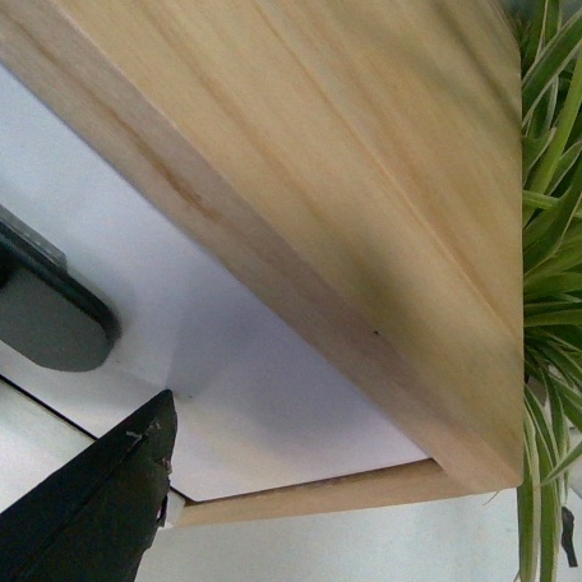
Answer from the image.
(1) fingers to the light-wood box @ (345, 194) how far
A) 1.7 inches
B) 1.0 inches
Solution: A)
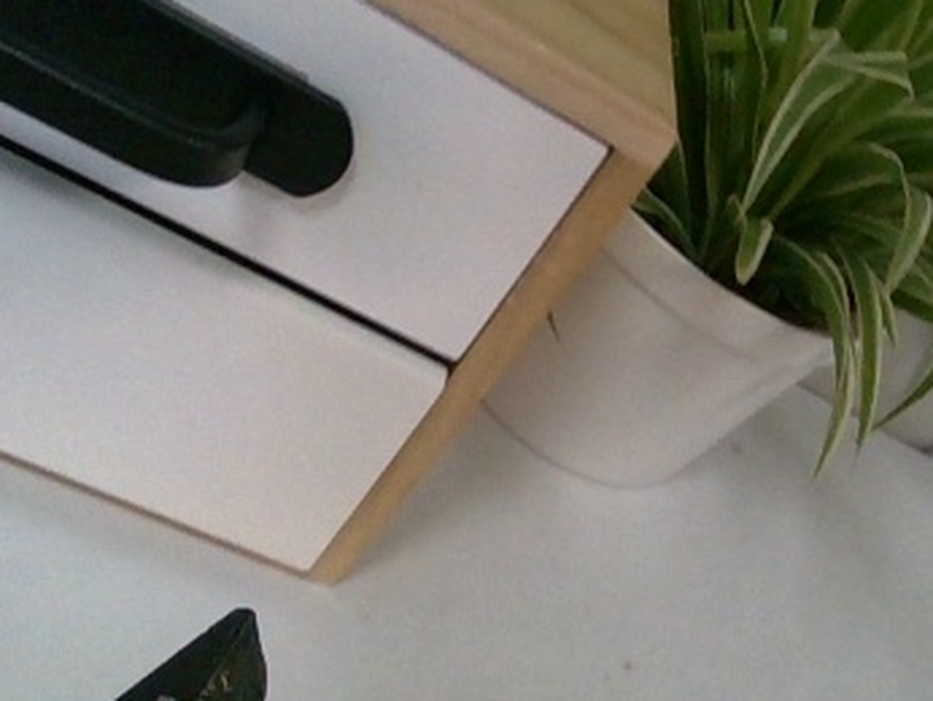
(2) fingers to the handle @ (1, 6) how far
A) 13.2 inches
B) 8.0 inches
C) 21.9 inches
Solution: B)
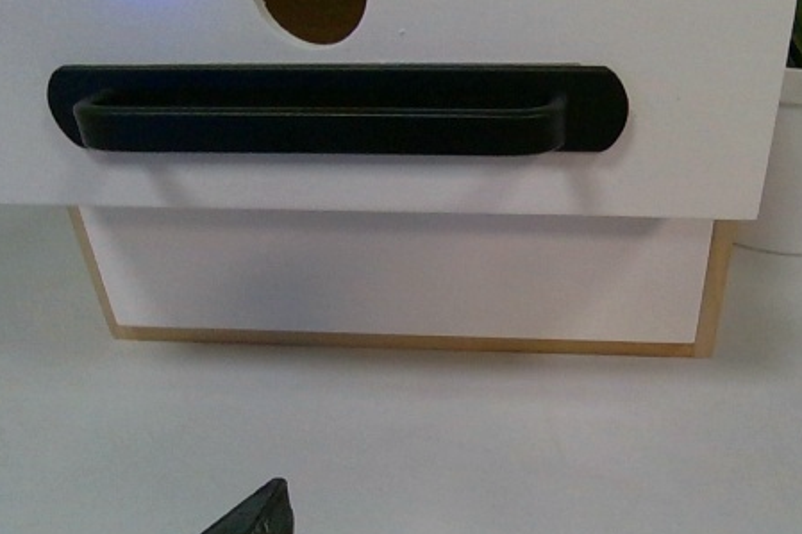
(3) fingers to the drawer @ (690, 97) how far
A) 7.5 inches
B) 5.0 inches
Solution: A)
